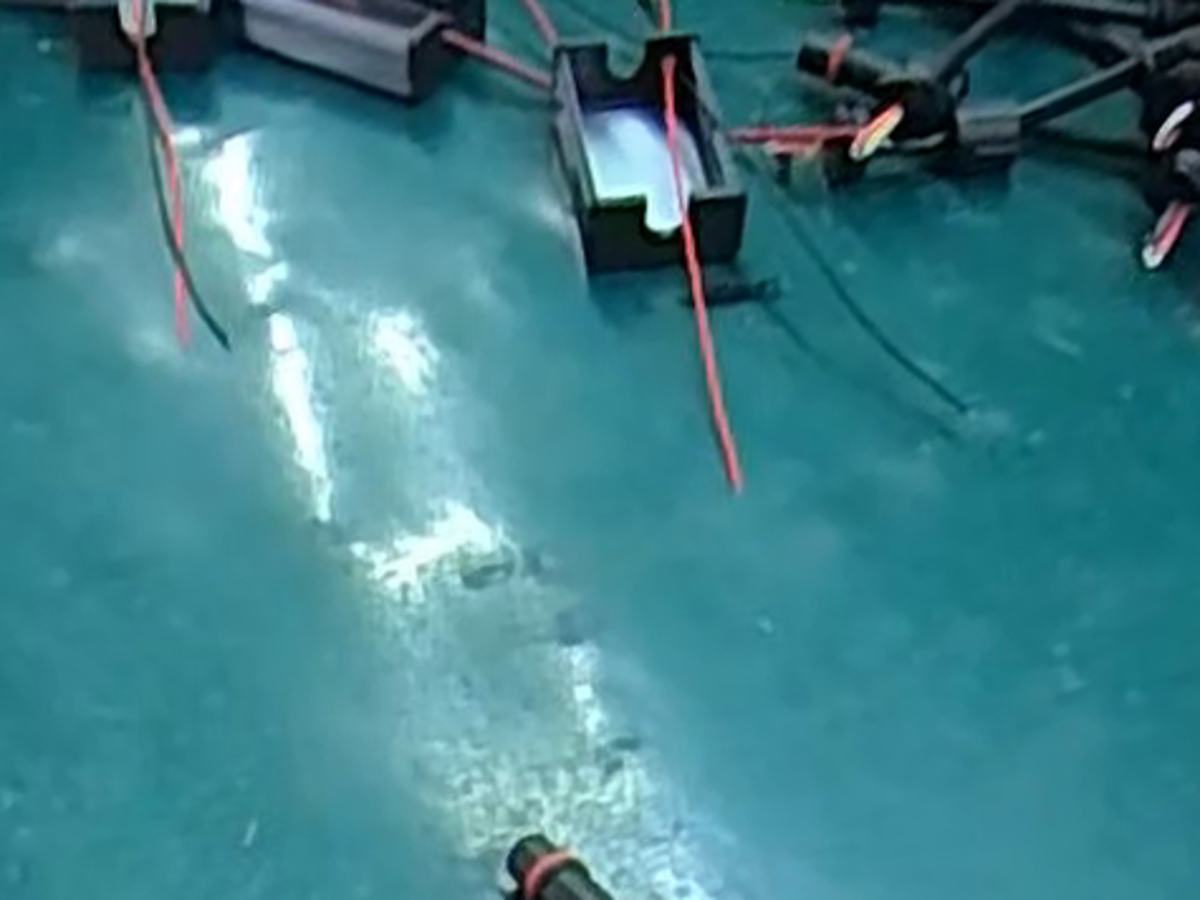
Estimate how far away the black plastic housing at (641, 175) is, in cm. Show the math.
Endpoints: (649, 37), (649, 272)
Physical span ~ 4.6 cm
Span in pixels = 272 - 37 = 235 px
Focal length ~ 1920 px
Depth = focal length * physical span / span in pixels = 1920 * 4.6 / 235 = 37.6 cm
